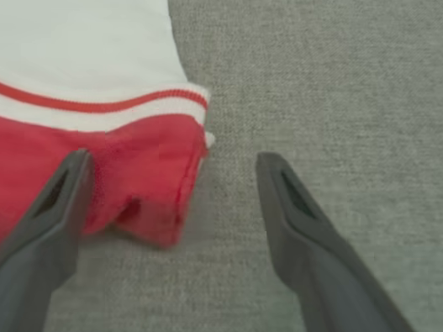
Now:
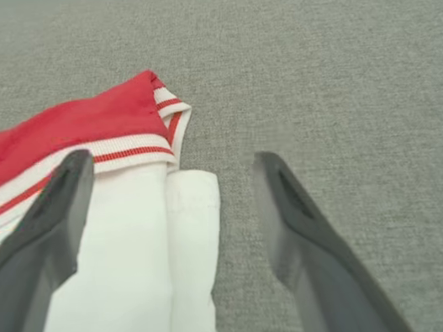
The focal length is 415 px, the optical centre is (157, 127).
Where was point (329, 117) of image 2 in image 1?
[300, 22]
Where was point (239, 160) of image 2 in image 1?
[198, 59]
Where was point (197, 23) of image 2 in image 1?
out of view
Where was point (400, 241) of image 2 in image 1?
[371, 150]
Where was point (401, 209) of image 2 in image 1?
[373, 118]
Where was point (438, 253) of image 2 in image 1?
[411, 164]
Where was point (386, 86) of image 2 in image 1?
[363, 0]
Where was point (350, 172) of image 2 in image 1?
[320, 78]
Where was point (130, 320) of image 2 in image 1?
hidden
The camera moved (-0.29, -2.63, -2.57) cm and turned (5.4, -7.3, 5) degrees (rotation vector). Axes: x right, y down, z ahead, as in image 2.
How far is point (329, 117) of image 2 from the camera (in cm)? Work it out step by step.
In image 1: (300, 22)
Lens distortion: small
With the camera's turn undone = (300, 22) rotated by (-5.4, 7.3, -5) degrees = (350, 44)
Disparity in y = 44 − 117 = -73 px
Pixels from centre = 44 − 127 = -83 px
Depth = (focal length × move down − pixels from centre × move ahead) / disparity = (415 × (-2.63) − (-83) × (-2.57)) / (-73) = (-1091.45 − 213.31) / (-73) = -1304.76 / (-73) = 17.9 cm
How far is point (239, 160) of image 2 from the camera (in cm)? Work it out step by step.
In image 1: (198, 59)
Lens distortion: small
With the camera's turn undone = (198, 59) rotated by (-5.4, 7.3, -5) degrees = (247, 92)
Disparity in y = 92 − 160 = -68 px
Pixels from centre = 92 − 127 = -35 px
Depth = (focal length × move down − pixels from centre × move ahead) / disparity = (415 × (-2.63) − (-35) × (-2.57)) / (-68) = (-1091.45 − 89.95) / (-68) = -1181.4 / (-68) = 17.4 cm
